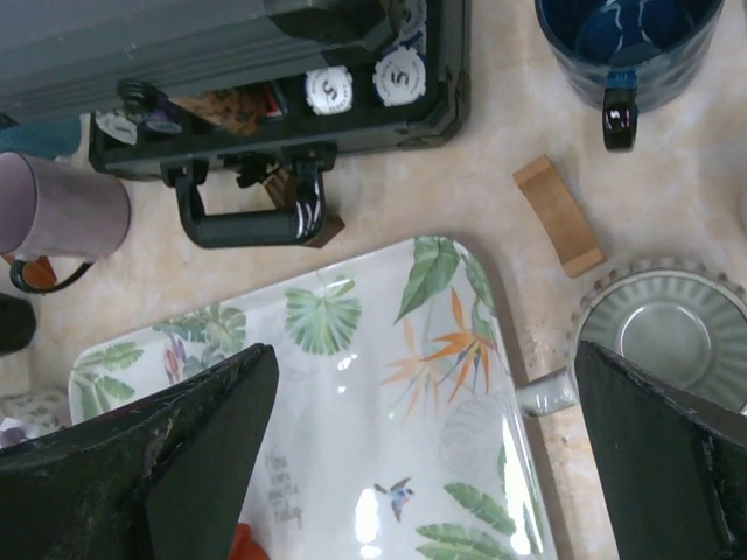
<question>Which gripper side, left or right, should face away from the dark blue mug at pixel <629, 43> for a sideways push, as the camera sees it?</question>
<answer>left</answer>
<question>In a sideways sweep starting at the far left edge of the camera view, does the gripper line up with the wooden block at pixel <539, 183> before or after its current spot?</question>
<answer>after</answer>
